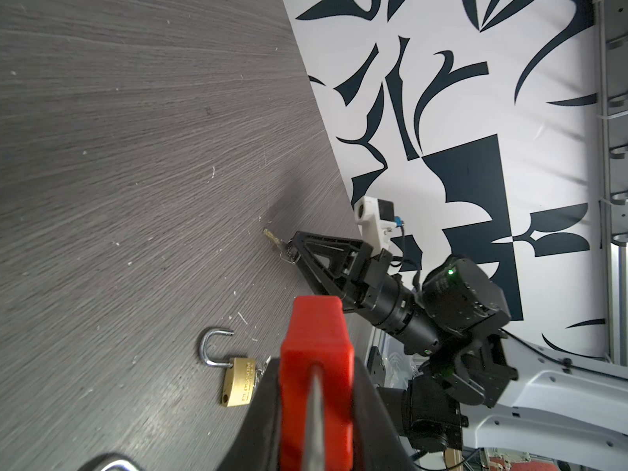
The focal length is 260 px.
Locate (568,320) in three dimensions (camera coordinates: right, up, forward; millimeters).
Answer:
(570, -177, 598)

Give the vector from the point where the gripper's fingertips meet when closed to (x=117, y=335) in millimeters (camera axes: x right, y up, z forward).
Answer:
(-124, -12, 73)

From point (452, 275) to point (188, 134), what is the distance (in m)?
0.289

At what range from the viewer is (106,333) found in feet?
0.536

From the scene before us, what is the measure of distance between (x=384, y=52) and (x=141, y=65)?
0.441 m

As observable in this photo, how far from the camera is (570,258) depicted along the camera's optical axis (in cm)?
53.9

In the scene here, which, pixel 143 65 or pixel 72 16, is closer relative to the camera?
pixel 72 16

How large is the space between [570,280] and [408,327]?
50.6 centimetres

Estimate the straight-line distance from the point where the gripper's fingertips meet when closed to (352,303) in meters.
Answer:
0.183

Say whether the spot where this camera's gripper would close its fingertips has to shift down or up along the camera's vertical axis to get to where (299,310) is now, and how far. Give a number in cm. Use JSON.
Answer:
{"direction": "up", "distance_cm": 2.2}

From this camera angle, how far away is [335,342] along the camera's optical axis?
3.02 inches

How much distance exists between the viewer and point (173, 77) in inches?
9.18

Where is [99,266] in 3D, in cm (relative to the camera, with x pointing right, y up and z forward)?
(-13.5, -1.8, 16.5)

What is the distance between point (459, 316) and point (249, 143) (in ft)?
0.950

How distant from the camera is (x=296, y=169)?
40.3 cm

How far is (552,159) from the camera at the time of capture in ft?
1.561

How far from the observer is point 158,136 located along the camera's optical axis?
0.213 meters

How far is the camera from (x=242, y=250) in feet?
0.902

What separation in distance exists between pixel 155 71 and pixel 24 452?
0.244 metres

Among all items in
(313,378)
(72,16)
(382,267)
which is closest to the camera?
(313,378)

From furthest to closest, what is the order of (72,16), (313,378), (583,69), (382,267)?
(583,69) > (382,267) > (72,16) > (313,378)

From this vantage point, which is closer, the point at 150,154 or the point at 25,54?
the point at 25,54

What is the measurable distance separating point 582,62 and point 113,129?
636 millimetres

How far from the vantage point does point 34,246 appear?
5.55 inches

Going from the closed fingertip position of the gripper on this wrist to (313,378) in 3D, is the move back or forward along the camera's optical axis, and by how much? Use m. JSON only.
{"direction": "back", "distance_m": 0.024}

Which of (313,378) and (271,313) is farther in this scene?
(271,313)

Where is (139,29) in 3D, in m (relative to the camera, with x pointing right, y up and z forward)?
(-0.145, 0.160, 0.211)
